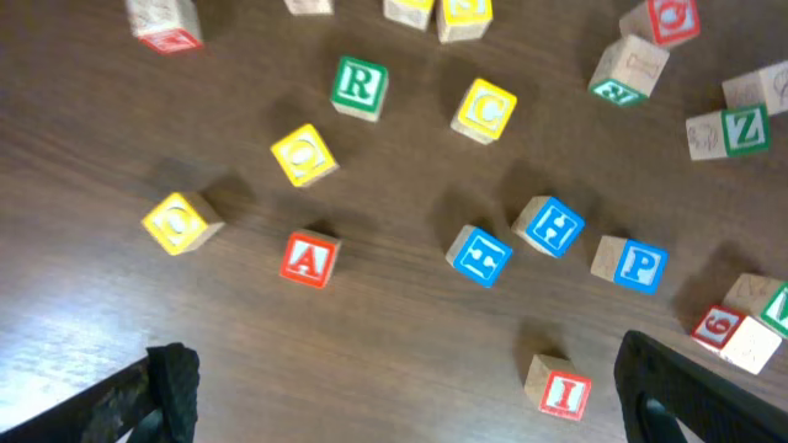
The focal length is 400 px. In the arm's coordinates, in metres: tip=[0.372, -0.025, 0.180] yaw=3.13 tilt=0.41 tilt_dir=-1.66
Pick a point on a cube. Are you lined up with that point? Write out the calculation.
Cube: pixel (631, 67)
Where the gripper would land: (383, 256)
Offset right in the image ≈ 0.158 m
Offset up in the image ≈ 0.128 m
Image right, in the arm's axes = (cos(yaw), sin(yaw)) = (cos(3.13), sin(3.13)) = (-1.000, 0.012)
Image up, in the arm's axes = (-sin(yaw), cos(yaw)) = (-0.012, -1.000)
Move = offset right * image right + offset up * image up = 0.158 * (-1.000, 0.012) + 0.128 * (-0.012, -1.000) = (-0.160, -0.126) m
Goal = tip + move = (0.372, -0.025) + (-0.160, -0.126) = (0.212, -0.151) m
Distance to move = sqrt((-0.160)^2 + (-0.126)^2) = 0.204 m
Lined up (within 0.02 m)? 0.204 >= 0.02, so no
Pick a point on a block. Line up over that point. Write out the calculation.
Block: pixel (181, 222)
Where the gripper would land: (383, 256)
Offset right in the image ≈ -0.131 m
Offset up in the image ≈ 0.026 m
Image right, in the arm's axes = (cos(yaw), sin(yaw)) = (cos(3.13), sin(3.13)) = (-1.000, 0.012)
Image up, in the arm's axes = (-sin(yaw), cos(yaw)) = (-0.012, -1.000)
Move = offset right * image right + offset up * image up = -0.131 * (-1.000, 0.012) + 0.026 * (-0.012, -1.000) = (0.131, -0.028) m
Goal = tip + move = (0.372, -0.025) + (0.131, -0.028) = (0.503, -0.053) m
Distance to move = sqrt(0.131^2 + (-0.028)^2) = 0.134 m
Already lined up (within 0.02 m)? 0.134 >= 0.02, so no
